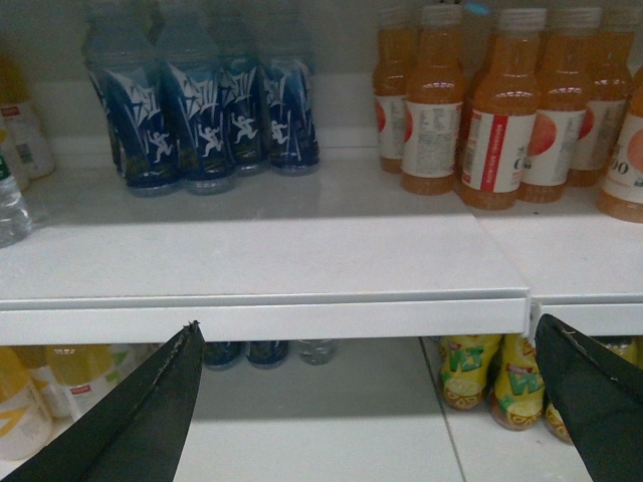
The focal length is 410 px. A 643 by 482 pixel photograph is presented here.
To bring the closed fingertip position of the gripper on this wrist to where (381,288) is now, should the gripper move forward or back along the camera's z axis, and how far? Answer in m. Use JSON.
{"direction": "forward", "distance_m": 0.215}

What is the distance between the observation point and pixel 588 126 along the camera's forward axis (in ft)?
1.50

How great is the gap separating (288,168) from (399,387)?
1.156 feet

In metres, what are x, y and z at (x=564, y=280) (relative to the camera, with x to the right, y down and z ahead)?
(0.195, 0.025, 0.333)

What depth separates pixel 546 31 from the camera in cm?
39.4

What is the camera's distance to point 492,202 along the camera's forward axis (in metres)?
0.44

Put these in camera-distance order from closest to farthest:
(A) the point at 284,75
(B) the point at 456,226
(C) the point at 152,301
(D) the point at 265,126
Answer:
(C) the point at 152,301
(B) the point at 456,226
(A) the point at 284,75
(D) the point at 265,126

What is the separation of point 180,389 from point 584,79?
474 millimetres

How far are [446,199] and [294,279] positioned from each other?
227mm

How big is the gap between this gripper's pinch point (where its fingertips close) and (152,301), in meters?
0.26

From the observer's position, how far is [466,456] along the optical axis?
49.7 cm

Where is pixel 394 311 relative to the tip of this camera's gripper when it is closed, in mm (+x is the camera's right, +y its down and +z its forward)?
(41, 24, 210)

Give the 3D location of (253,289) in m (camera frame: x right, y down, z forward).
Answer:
(-0.060, 0.030, 0.318)

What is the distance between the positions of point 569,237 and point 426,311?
0.628ft

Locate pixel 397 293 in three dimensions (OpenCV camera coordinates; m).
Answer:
(0.052, 0.033, 0.311)

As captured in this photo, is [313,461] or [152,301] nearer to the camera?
[152,301]

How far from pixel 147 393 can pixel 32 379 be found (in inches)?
21.85

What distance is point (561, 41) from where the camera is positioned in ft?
1.27

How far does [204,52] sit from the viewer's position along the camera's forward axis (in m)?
0.42

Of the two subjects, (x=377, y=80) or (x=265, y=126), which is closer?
(x=377, y=80)

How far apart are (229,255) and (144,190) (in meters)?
0.19

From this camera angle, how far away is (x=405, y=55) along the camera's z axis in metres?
0.46

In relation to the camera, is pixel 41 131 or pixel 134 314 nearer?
pixel 134 314

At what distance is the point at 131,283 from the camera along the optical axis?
0.33 m

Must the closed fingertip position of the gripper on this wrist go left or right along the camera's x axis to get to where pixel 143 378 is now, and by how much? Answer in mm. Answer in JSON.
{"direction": "left", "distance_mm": 45}

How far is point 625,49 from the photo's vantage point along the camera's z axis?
430mm

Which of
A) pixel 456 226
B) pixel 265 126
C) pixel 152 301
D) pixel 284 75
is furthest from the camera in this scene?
pixel 265 126
